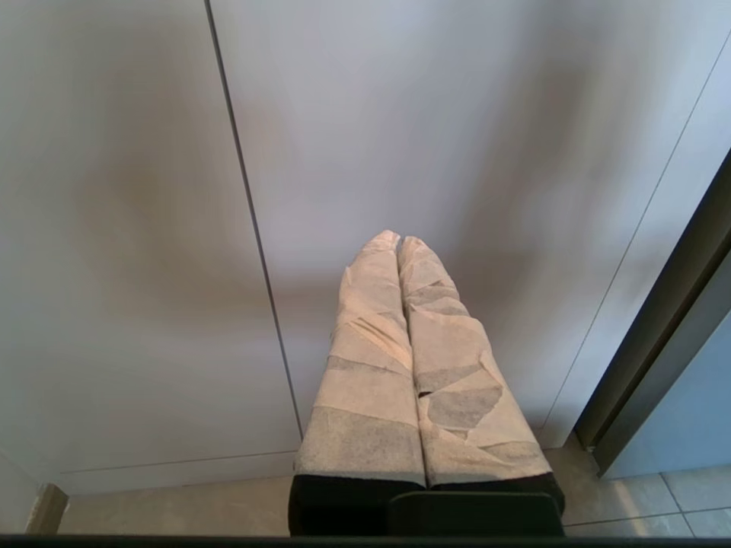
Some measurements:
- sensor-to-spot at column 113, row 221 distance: 51.6 cm
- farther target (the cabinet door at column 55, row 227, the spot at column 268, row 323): The spot at column 268, row 323
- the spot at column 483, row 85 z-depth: 46.8 cm
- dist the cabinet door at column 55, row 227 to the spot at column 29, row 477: 64.6 cm
